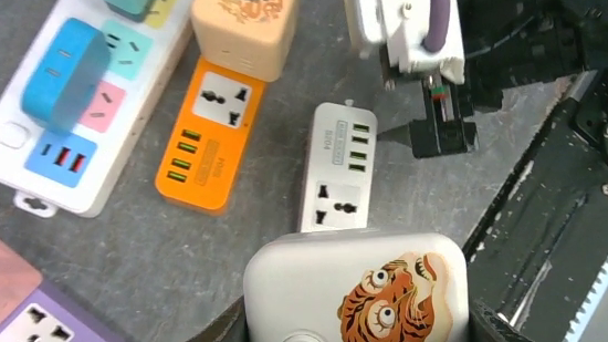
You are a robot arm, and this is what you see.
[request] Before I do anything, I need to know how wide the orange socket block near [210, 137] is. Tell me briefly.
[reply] Somewhere near 4.9 cm.
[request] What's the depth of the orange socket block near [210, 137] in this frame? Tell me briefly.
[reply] 33.9 cm.
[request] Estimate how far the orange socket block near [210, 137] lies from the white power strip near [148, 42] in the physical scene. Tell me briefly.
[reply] It comes to 7.9 cm.
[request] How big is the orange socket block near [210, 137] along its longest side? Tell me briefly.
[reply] It measures roughly 10.3 cm.
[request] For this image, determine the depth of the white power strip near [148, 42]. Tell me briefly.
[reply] Approximately 33.4 cm.
